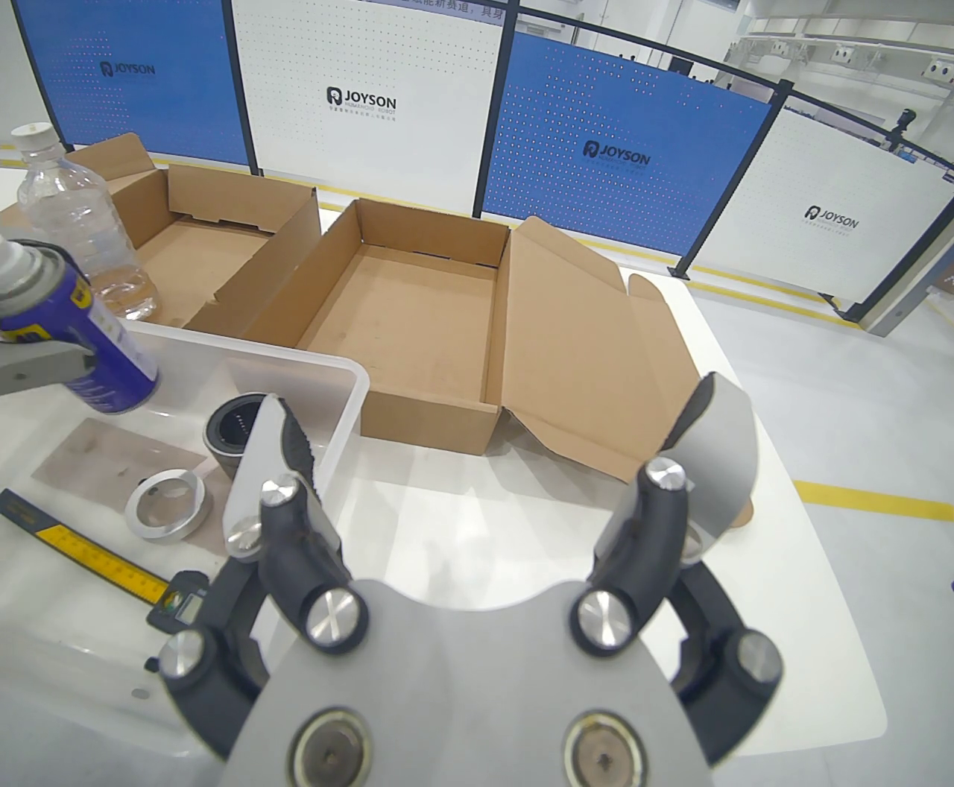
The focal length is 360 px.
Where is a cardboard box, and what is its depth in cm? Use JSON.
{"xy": [462, 318], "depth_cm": 43.4}
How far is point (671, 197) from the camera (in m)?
2.13
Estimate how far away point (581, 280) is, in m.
0.48
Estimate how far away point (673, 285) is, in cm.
57.6
